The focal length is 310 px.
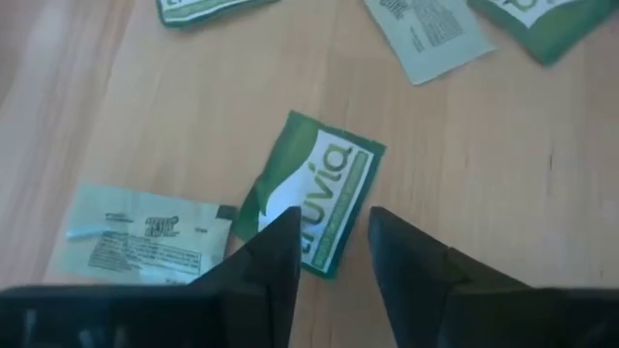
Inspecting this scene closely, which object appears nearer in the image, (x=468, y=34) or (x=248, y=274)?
(x=248, y=274)

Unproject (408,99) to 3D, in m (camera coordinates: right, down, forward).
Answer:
(0.037, -0.028, 0.118)

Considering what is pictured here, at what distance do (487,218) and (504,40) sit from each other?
0.070 meters

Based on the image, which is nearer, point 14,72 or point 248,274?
point 248,274

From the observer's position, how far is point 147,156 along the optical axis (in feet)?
0.411

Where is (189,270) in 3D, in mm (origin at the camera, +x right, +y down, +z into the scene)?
(-44, 35, 112)

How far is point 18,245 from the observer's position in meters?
0.123

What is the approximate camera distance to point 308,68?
0.126 meters

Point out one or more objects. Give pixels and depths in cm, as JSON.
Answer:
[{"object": "green packet", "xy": [309, 193], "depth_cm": 11.4}]

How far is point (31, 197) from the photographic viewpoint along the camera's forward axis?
0.417 ft

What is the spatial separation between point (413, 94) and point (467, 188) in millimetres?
40

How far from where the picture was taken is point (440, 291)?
63mm

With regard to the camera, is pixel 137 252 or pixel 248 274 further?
pixel 137 252

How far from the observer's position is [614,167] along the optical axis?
0.344ft

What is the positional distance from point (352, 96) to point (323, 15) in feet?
0.127

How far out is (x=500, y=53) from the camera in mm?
118

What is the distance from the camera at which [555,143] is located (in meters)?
0.109

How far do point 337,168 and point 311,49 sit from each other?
51 mm
